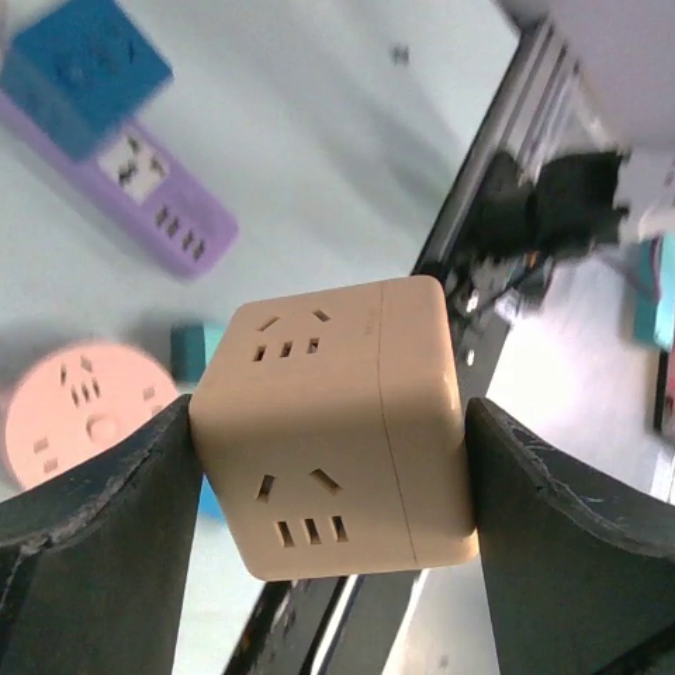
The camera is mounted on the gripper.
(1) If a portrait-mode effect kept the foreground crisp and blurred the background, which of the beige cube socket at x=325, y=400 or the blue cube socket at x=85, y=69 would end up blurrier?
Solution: The blue cube socket.
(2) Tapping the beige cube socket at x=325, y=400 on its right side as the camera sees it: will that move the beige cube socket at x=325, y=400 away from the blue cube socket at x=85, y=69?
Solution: No.
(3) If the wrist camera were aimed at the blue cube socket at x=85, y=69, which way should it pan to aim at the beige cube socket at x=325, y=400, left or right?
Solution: Right.
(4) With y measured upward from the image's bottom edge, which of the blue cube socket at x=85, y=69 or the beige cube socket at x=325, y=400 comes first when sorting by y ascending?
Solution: The beige cube socket.
